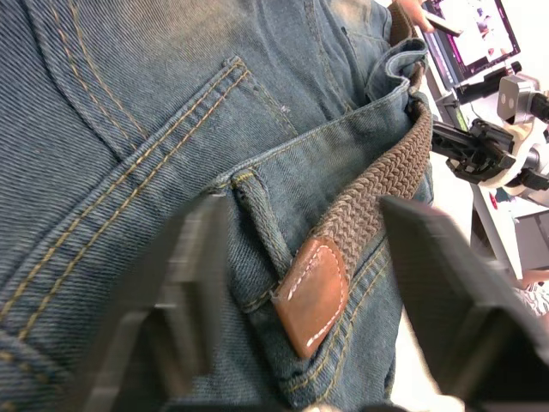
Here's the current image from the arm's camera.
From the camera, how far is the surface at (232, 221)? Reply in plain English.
Approximately 3.9 inches.
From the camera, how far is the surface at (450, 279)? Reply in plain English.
Approximately 2.6 inches.
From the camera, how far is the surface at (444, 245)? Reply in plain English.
Approximately 2.8 inches.
